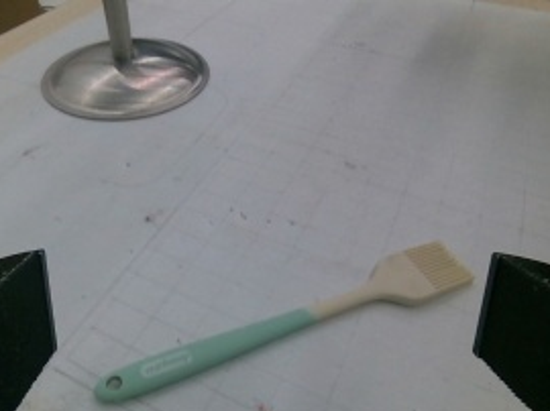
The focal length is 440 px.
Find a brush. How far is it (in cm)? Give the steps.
Location: (278, 334)
Edges: (102, 379), (458, 261)
Apparent span = √((458 − 102)² + (379 − 261)²) = 375 px
Real span ≈ 20.0 cm
Depth = focal length × real span ÷ apparent span = 440 × 20.0 ÷ 375 = 23.5 cm
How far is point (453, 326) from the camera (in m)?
0.22
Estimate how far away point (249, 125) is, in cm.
34.6
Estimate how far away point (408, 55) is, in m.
0.43
